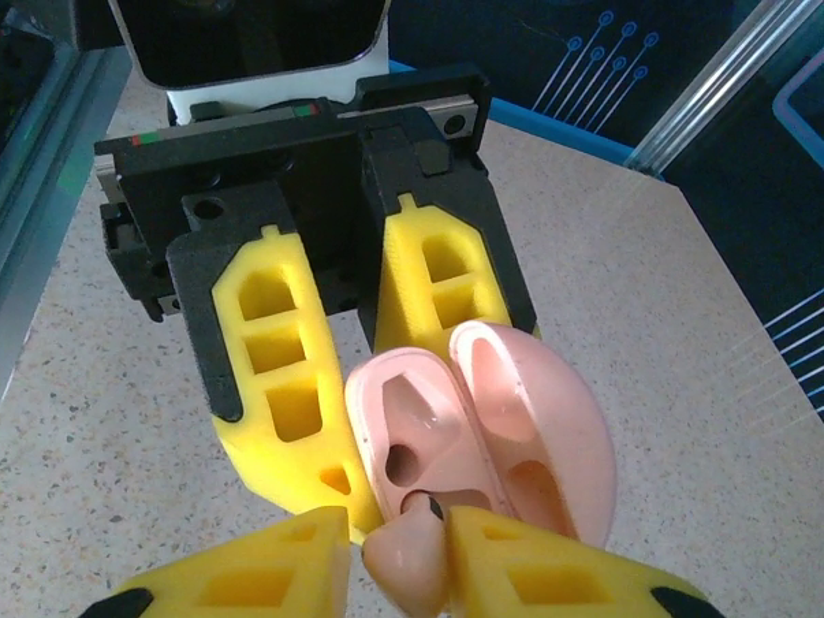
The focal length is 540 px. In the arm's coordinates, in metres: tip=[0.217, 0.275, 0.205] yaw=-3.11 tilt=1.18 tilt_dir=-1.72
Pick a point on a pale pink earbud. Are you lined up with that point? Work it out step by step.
Pale pink earbud: at (413, 563)
Going straight down, the gripper lands at: (396, 532)
Error right in the picture ≈ -0.001 m
Error up in the picture ≈ -0.008 m
Picture right, in the arm's axes = (cos(yaw), sin(yaw)) = (cos(-3.11), sin(-3.11)) = (-1.000, -0.032)
Picture up, in the arm's axes = (-sin(yaw), cos(yaw)) = (0.032, -1.000)
Move = error right * picture right + error up * picture up = -0.001 * (-1.000, -0.032) + (-0.008) * (0.032, -1.000) = (0.001, 0.008) m
Goal = tip + move = (0.217, 0.275) + (0.001, 0.008) = (0.218, 0.283) m
Distance to move = sqrt(0.001^2 + 0.008^2) = 0.008 m
Lined up (within 0.02 m)? 0.008 < 0.02, so yes
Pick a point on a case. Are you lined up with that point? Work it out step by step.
Case: at (421, 438)
Going straight down, the gripper lands at: (396, 532)
Error right in the picture ≈ 0.003 m
Error up in the picture ≈ 0.016 m
Picture right, in the arm's axes = (cos(yaw), sin(yaw)) = (cos(-3.11), sin(-3.11)) = (-1.000, -0.032)
Picture up, in the arm's axes = (-sin(yaw), cos(yaw)) = (0.032, -1.000)
Move = error right * picture right + error up * picture up = 0.003 * (-1.000, -0.032) + 0.016 * (0.032, -1.000) = (-0.002, -0.016) m
Goal = tip + move = (0.217, 0.275) + (-0.002, -0.016) = (0.215, 0.259) m
Distance to move = sqrt((-0.002)^2 + (-0.016)^2) = 0.016 m
Lined up (within 0.02 m)? 0.016 < 0.02, so yes
